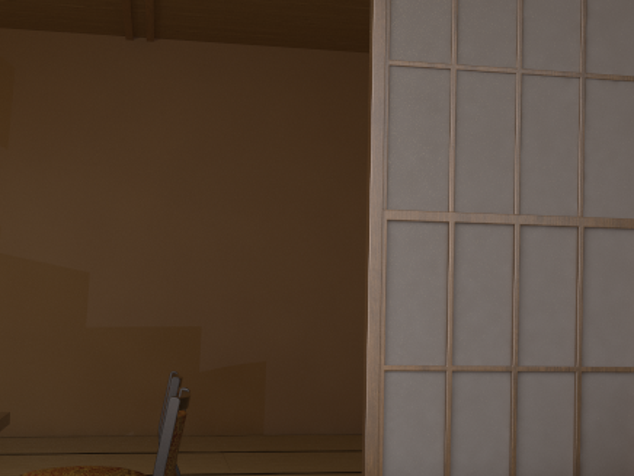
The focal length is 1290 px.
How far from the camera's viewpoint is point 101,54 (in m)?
8.36

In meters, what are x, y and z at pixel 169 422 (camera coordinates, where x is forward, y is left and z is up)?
(3.91, 0.44, -0.55)

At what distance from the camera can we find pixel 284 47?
8.50m

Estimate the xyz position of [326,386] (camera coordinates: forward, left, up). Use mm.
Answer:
(8414, -62, -965)

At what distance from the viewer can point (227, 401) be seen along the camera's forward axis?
8.34 metres

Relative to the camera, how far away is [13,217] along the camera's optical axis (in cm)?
824

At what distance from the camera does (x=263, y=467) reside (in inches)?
260

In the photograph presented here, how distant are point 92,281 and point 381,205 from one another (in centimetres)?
599

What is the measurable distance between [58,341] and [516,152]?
608cm

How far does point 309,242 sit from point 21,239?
176 centimetres

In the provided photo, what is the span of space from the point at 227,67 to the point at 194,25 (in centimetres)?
54

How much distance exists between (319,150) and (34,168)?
1.76 m

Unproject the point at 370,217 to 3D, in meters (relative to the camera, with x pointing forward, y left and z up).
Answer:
(2.48, -0.10, 0.04)

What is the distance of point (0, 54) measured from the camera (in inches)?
326

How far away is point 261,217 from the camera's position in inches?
332

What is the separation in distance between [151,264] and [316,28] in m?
1.81

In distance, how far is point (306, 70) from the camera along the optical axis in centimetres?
851

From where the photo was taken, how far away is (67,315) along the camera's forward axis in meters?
8.24
